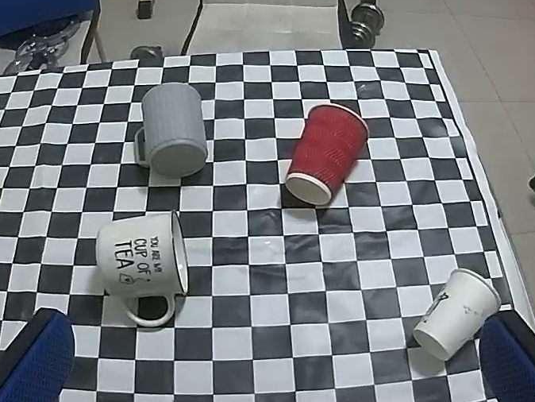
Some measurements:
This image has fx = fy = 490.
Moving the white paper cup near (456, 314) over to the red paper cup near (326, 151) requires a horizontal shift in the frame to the left.
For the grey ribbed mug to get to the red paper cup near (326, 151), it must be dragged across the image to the right.
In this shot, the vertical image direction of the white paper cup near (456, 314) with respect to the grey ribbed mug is down.
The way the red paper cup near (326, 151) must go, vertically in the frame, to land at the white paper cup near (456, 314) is down.
